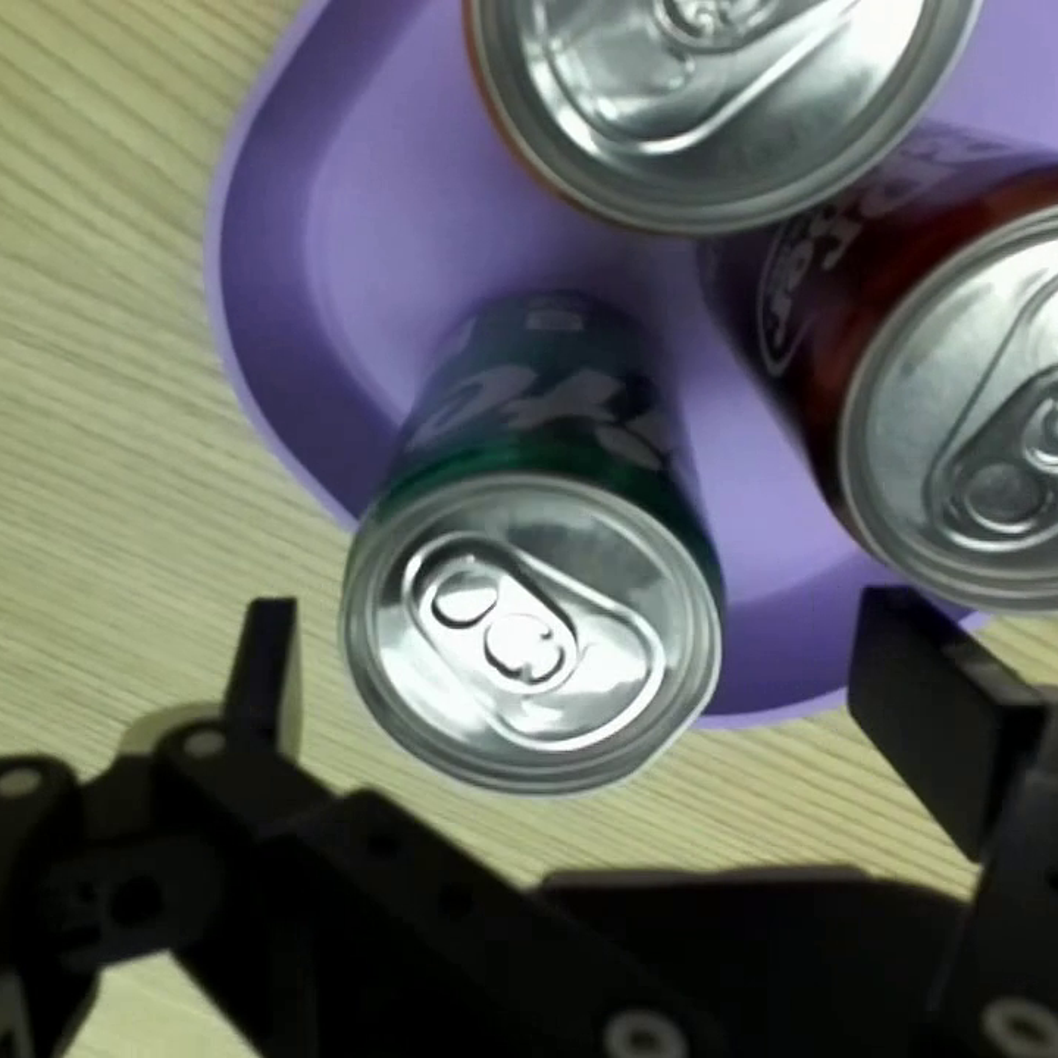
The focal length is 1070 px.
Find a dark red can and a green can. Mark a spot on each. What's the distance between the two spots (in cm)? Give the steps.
Dark red can: pixel (1017, 321), depth ≈ 12.7 cm
Green can: pixel (534, 597), depth ≈ 14.9 cm
Offset in the image plane ≈ 6.4 cm
Depth offset = 14.9 - 12.7 = 2.2 cm
Straight-line distance = √(offset in the image plane² + depth offset²) = √(6.4² + 2.2²) = 6.8 cm
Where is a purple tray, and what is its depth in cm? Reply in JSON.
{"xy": [384, 222], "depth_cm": 23.6}
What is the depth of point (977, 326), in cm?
12.8
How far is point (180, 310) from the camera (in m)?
0.25
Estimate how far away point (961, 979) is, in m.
0.07
